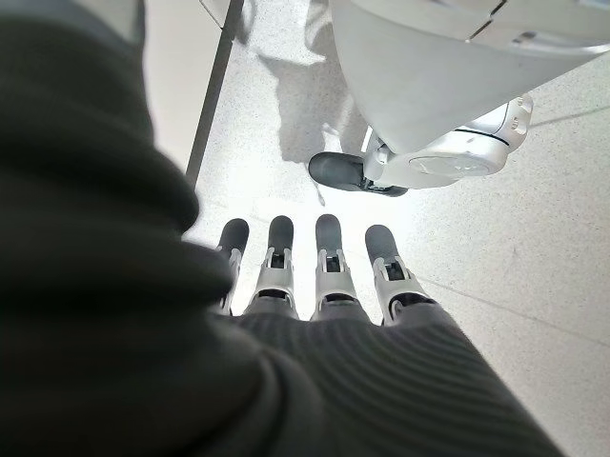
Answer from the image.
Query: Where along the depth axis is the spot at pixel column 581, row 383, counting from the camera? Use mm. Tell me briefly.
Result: 447 mm.
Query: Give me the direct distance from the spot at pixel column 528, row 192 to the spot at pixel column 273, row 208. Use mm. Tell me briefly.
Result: About 412 mm, straight-line.
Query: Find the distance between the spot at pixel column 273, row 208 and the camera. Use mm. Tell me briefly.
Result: About 537 mm.
